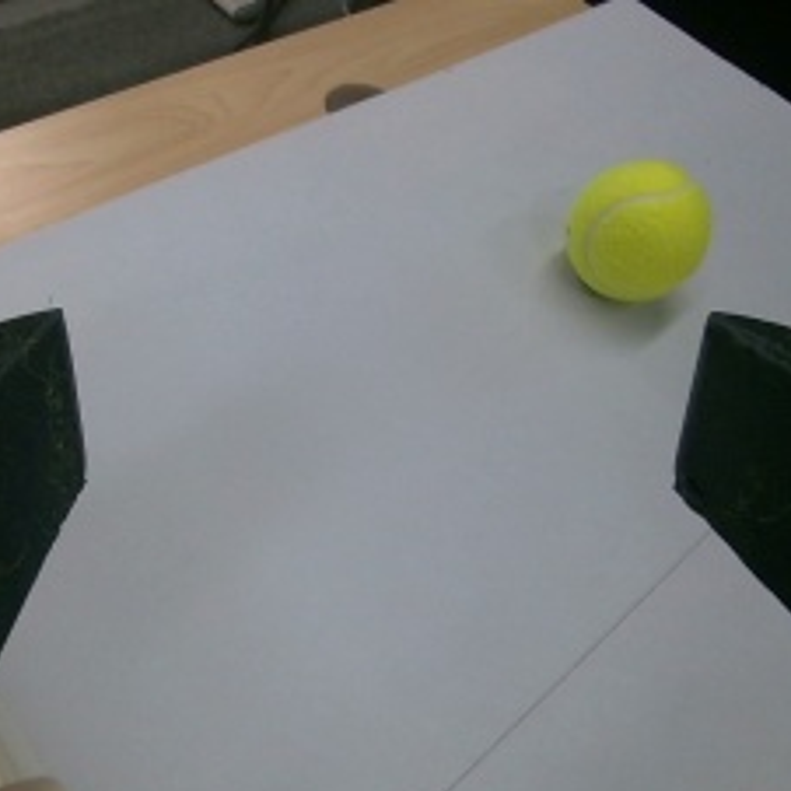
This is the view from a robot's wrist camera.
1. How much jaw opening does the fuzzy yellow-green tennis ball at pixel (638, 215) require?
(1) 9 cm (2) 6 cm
(2) 6 cm
